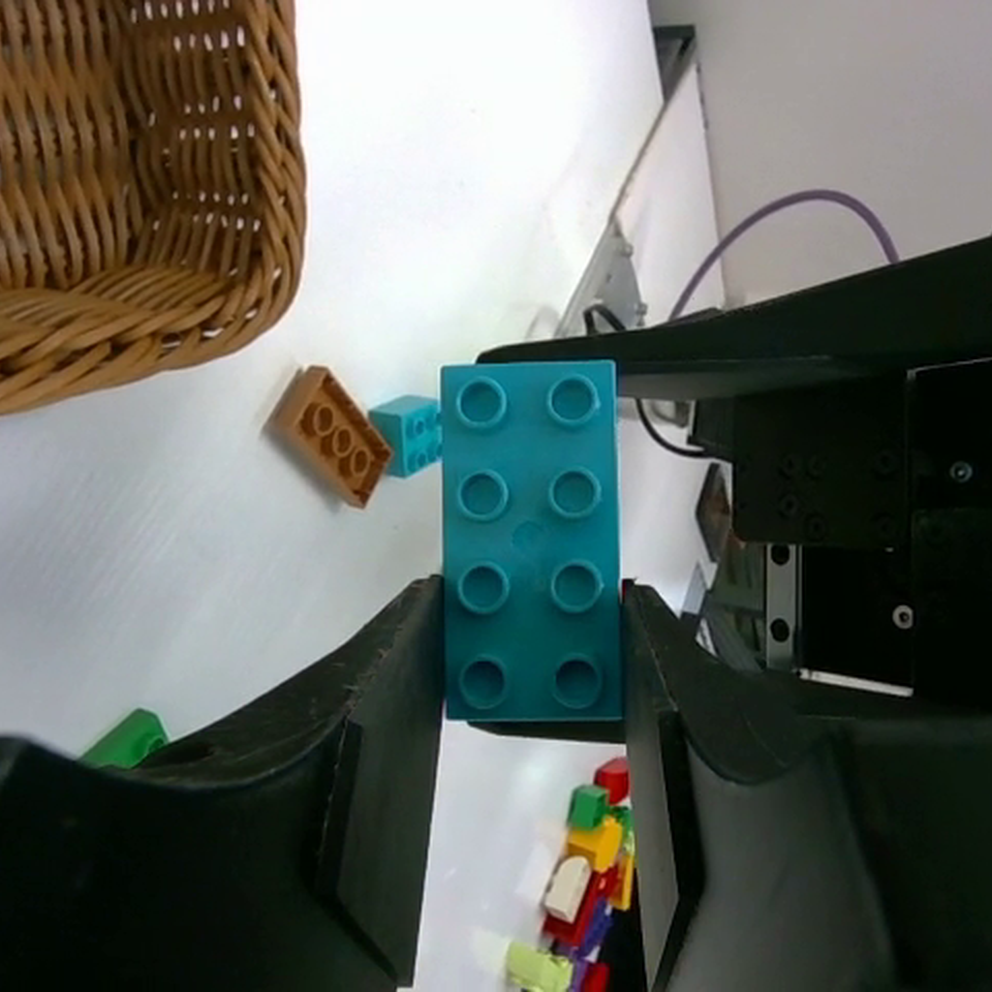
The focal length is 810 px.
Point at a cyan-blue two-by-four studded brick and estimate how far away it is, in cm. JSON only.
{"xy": [530, 497], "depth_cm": 14.2}
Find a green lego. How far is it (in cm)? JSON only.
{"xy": [139, 734], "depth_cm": 27.9}
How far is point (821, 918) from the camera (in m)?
0.04
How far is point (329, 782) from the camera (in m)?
0.07
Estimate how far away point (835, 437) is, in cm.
18.9
